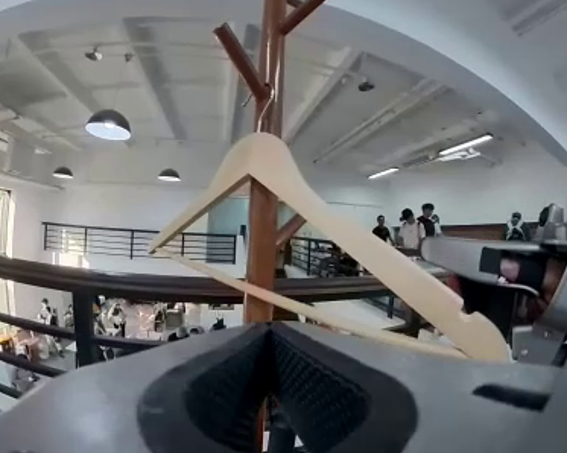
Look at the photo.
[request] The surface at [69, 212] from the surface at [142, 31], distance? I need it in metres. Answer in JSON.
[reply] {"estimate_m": 5.151}
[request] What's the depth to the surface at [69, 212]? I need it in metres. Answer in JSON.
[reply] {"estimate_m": 4.595}
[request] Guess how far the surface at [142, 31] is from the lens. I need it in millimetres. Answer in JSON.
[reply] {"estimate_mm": 1956}
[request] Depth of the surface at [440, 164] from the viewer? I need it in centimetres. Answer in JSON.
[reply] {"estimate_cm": 470.0}
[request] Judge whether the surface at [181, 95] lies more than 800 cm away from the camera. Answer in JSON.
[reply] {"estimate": false}
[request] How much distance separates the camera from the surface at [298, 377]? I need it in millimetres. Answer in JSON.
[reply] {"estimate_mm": 85}
